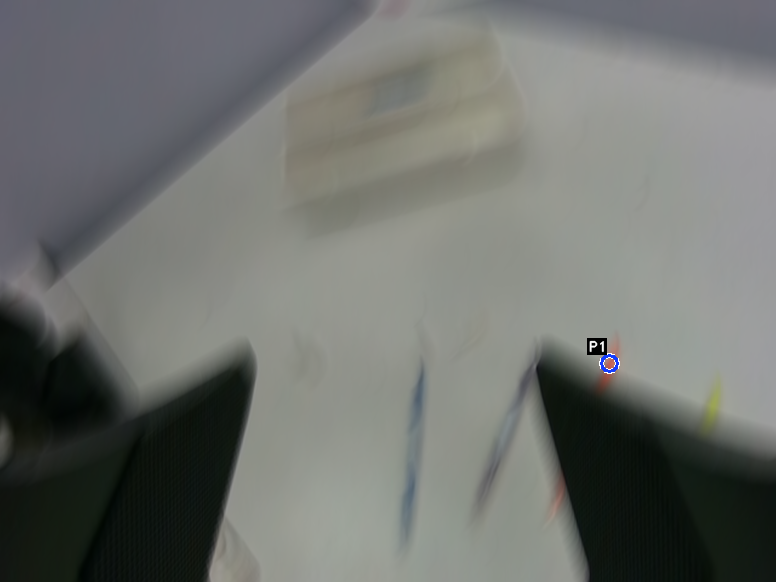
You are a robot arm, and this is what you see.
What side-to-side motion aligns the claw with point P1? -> right by 17.3 cm
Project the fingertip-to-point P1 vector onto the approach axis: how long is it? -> 12.5 cm
